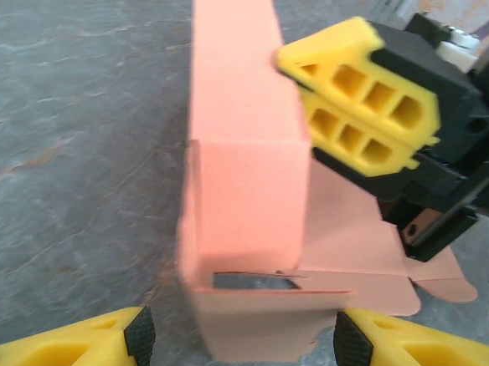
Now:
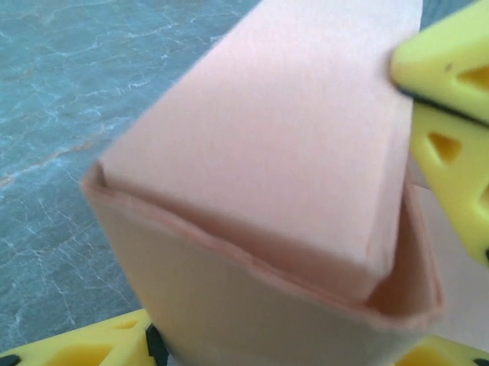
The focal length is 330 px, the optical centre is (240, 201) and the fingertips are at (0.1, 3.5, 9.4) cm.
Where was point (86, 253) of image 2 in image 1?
[49, 274]
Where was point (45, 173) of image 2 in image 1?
out of view
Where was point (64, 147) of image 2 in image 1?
[17, 160]
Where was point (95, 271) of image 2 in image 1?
[58, 292]
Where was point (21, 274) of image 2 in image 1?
out of view
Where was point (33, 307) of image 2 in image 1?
out of view
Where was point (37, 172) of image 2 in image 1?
out of view
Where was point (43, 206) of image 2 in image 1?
[1, 225]
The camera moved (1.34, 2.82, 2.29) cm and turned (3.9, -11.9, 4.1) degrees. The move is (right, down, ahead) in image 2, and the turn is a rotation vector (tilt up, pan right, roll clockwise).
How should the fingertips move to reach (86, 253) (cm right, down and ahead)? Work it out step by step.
In image 1: (49, 274)
Lens distortion: small
Without the rotation = (49, 274) rotated by (-3.9, 11.9, -4.1) degrees = (135, 301)
Parallax in x = 135 - 86 = 49 px
Pixels from centre = 135 - 240 = -105 px
Depth = (focal length * move right - pixels from centre * move ahead) / parallax = (330 * 1.34 - (-105) * 2.29) / 49 = (442.2 - (-240.45)) / 49 = 682.65 / 49 = 13.9 cm
Right of the camera = (x - centre x) * depth / focal length = (86 - 240) * 13.9 / 330 = -6.5 cm
Down from the camera = (y - centre y) * depth / focal length = (253 - 201) * 13.9 / 330 = 2.2 cm
From the fingertips = (right, down, depth) - fingertips = (-6.5, 2.2, 13.9) - (0.1, 3.5, 9.4) = (-6.6, -1.3, 4.5) cm
Would closing now pinch that exact spot? no
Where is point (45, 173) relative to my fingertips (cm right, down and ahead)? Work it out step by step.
In image 1: out of view, so can't triangulate
Depth ≈ 16.9 cm
Right of the camera = (x - centre x) * depth / focal length = (45 - 240) * 16.9 / 330 = -10.0 cm
Down from the camera = (y - centre y) * depth / focal length = (173 - 201) * 16.9 / 330 = -1.4 cm
From the fingertips = (right, down, depth) - fingertips = (-10.0, -1.4, 16.9) - (0.1, 3.5, 9.4) = (-10.1, -4.9, 7.5) cm
Would closing now pinch that exact spot? no
